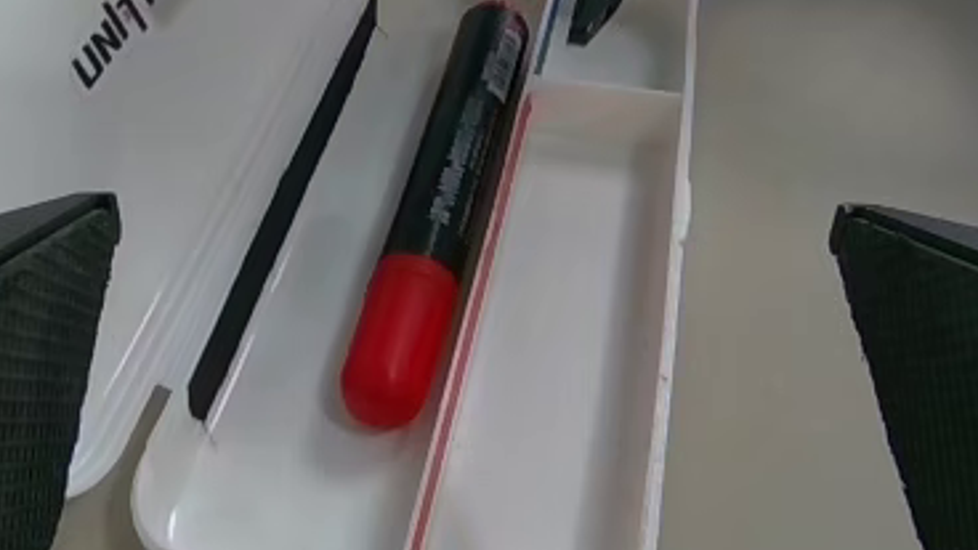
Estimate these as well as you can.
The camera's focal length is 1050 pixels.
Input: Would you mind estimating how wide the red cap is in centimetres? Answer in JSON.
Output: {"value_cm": 1.7}
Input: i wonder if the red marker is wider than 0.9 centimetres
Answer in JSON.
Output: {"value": true}
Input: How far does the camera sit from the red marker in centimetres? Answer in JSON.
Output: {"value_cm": 21.3}
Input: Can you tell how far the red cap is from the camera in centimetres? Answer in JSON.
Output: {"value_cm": 20.3}
